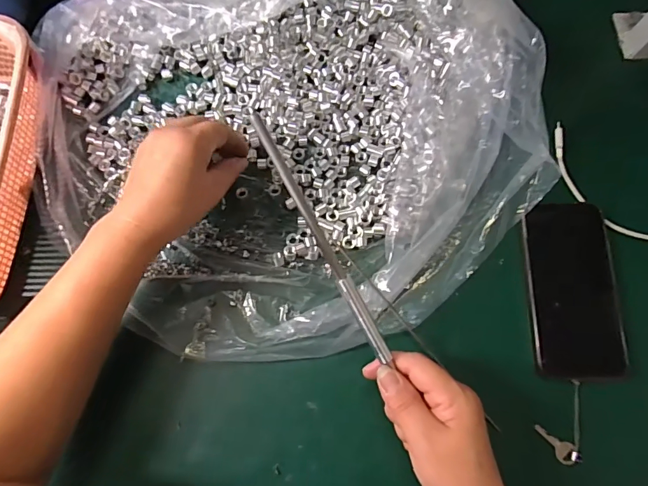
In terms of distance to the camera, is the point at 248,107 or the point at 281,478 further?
the point at 248,107

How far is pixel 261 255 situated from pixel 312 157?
0.111 m

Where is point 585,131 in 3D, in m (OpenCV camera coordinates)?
(0.269, -0.114, 0.435)

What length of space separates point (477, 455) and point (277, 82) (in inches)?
14.82

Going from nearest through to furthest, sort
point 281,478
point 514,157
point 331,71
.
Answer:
point 281,478 → point 514,157 → point 331,71

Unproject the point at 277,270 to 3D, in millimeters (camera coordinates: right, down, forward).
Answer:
(-43, 25, 389)

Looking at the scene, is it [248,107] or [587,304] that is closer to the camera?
[587,304]

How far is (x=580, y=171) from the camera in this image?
42.7 cm

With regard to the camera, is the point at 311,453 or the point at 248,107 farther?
the point at 248,107

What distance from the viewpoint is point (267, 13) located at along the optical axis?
44.9 centimetres

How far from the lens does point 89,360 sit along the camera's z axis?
311 millimetres

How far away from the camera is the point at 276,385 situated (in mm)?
371

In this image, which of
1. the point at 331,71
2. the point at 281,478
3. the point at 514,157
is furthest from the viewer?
the point at 331,71

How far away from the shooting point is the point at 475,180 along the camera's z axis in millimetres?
390

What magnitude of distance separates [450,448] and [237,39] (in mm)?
431

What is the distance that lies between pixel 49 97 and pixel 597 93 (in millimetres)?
554

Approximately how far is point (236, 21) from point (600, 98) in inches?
15.34

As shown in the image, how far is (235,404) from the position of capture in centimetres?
36.7

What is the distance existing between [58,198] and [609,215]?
0.517 metres

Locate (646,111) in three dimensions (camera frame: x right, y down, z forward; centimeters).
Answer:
(31.6, -13.0, 41.6)

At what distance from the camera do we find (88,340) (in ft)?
1.002

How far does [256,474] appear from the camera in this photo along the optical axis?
0.351 m

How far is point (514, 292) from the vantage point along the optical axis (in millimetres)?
403
